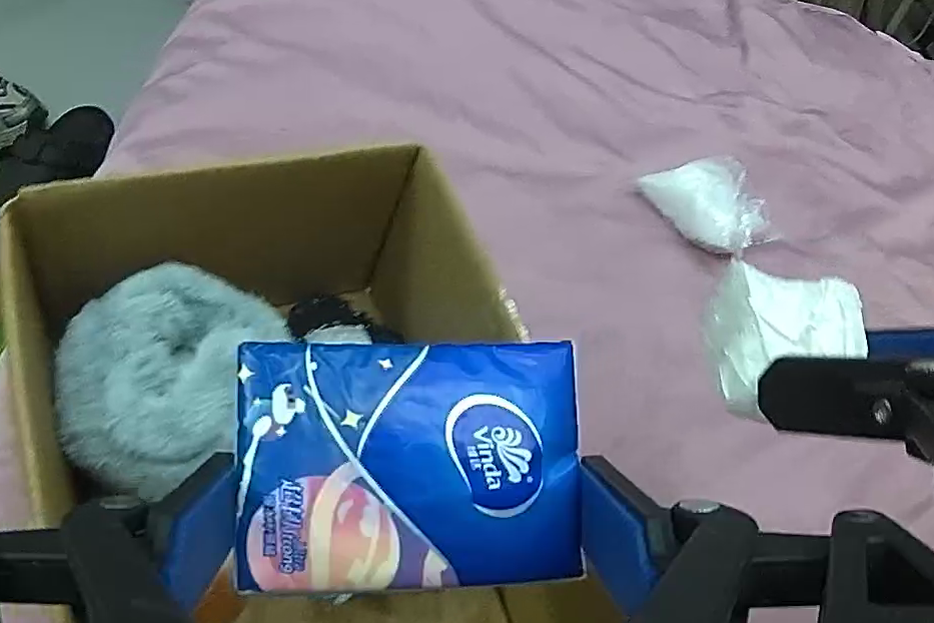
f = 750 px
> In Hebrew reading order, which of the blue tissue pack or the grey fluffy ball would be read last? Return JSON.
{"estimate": "the grey fluffy ball"}
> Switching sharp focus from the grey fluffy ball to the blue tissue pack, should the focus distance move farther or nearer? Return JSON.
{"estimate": "nearer"}
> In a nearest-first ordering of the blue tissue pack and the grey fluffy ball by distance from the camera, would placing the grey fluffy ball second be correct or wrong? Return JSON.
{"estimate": "correct"}
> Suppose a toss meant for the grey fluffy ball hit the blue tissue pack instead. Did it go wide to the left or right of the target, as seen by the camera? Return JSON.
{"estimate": "right"}
